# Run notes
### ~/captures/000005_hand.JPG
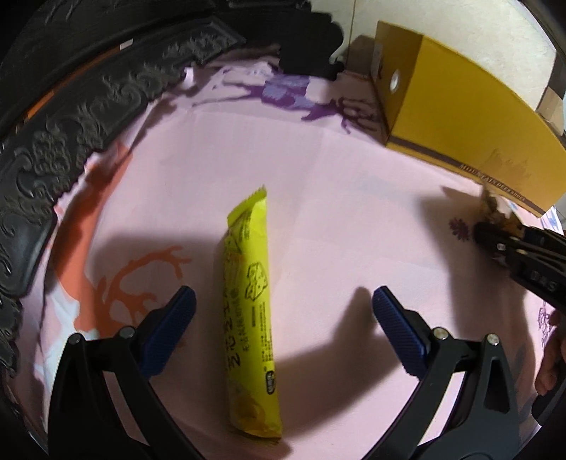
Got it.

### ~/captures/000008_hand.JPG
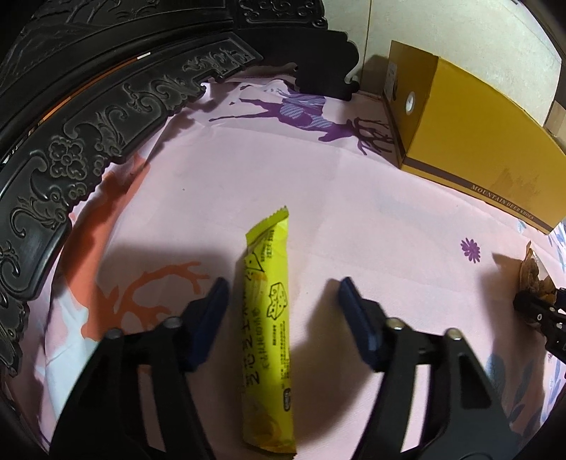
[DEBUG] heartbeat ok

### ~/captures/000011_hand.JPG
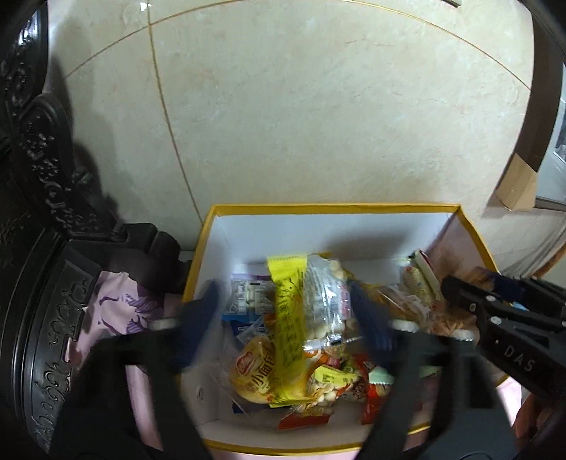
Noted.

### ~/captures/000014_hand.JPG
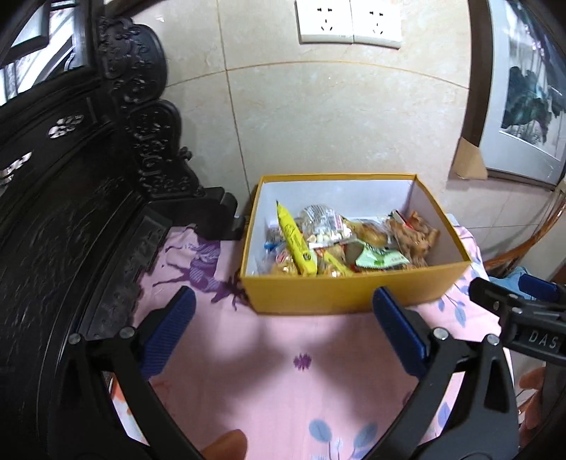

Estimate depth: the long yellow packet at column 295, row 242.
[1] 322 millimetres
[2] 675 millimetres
1
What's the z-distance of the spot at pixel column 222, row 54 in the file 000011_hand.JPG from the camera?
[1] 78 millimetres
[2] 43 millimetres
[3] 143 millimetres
3
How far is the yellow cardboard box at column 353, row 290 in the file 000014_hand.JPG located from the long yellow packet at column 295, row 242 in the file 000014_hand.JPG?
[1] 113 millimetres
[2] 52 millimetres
1
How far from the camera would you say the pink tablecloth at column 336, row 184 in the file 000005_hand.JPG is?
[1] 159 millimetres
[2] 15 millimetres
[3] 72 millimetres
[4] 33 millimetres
1
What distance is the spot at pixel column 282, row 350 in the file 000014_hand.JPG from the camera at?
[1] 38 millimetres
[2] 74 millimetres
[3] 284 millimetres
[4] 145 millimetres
3
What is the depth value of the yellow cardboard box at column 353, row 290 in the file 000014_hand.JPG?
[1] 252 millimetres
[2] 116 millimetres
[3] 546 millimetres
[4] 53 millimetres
1
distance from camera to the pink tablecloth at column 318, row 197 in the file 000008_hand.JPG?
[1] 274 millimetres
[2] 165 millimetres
2
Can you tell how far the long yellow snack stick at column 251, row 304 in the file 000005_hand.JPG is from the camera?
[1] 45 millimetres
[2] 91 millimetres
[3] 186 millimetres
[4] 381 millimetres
2
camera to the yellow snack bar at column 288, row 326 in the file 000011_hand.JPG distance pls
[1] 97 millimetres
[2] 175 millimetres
2
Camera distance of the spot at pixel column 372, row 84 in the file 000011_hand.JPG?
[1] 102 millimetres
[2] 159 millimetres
2
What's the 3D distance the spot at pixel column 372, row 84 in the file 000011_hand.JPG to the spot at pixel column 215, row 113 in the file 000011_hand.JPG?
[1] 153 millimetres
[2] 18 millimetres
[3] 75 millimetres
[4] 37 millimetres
1
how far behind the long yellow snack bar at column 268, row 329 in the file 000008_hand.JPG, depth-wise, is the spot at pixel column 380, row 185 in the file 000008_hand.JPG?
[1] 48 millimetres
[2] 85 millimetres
2
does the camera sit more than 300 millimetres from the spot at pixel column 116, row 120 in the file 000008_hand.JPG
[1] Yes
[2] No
2
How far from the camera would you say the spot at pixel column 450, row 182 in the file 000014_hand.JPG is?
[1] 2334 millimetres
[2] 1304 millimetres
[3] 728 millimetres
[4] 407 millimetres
4
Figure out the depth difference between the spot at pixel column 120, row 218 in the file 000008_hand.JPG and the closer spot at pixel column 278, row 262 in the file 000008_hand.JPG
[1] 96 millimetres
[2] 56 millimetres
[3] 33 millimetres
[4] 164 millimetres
3
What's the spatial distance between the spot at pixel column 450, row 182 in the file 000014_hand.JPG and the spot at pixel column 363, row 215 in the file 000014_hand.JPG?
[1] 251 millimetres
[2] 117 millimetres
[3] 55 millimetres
1
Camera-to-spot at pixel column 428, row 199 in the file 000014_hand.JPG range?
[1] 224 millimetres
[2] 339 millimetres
2
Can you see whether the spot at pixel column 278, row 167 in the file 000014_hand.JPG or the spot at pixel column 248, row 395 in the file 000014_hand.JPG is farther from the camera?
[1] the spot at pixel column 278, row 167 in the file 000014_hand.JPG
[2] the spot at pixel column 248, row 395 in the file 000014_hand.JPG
1
